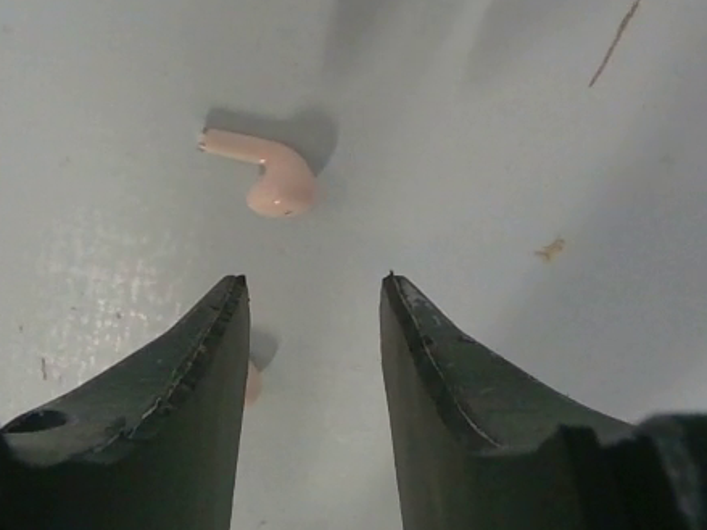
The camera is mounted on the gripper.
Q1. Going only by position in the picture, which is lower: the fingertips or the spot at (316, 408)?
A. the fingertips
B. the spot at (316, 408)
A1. B.

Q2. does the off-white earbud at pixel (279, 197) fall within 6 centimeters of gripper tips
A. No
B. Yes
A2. B.

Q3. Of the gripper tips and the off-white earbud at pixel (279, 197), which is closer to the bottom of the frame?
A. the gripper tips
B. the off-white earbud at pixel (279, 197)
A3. A.

